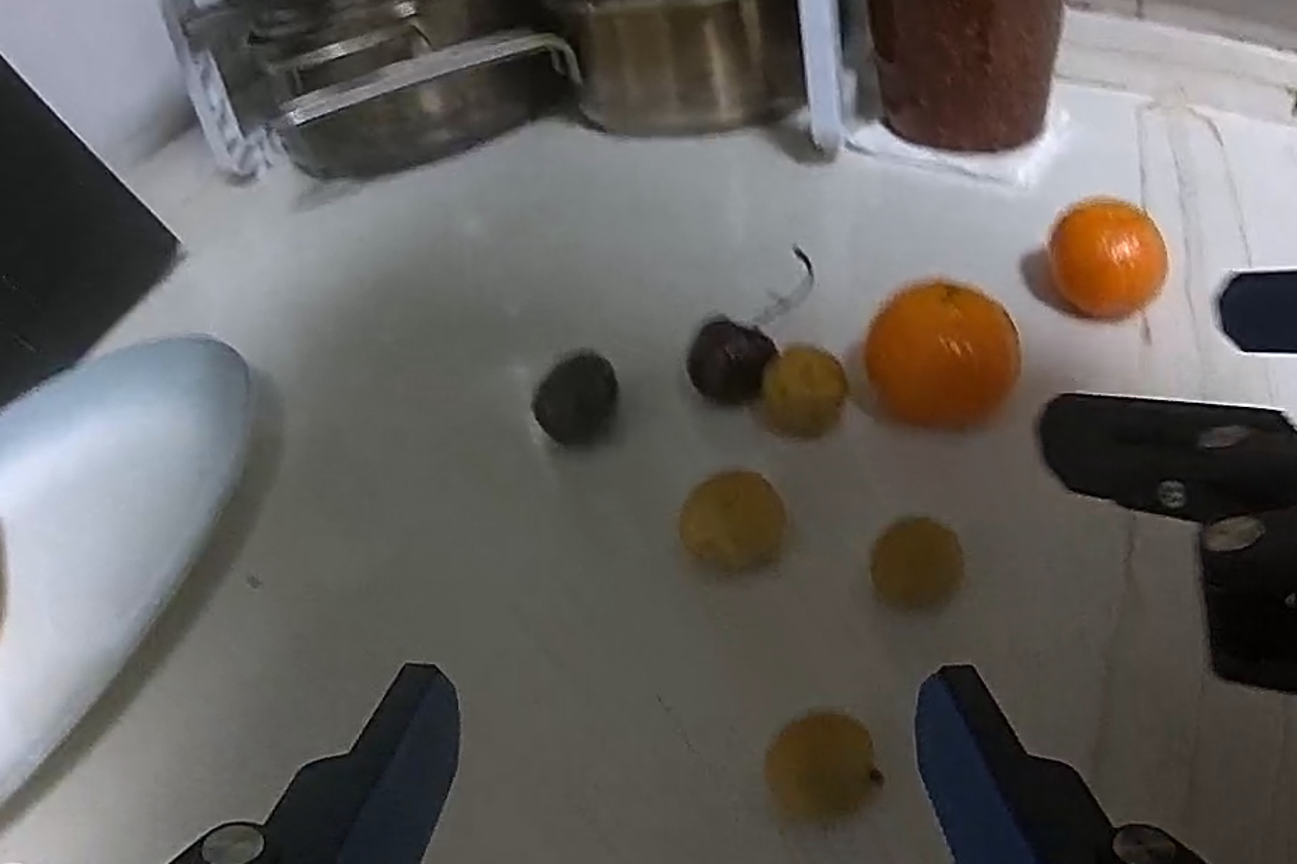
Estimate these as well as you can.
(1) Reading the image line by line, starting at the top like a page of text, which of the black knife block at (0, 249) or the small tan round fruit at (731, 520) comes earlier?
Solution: The black knife block
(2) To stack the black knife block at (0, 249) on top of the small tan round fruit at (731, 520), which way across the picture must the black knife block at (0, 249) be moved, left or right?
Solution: Right
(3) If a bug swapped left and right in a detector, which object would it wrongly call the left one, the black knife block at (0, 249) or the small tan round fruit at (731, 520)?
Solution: The small tan round fruit
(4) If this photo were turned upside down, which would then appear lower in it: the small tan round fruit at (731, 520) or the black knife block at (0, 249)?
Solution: The black knife block
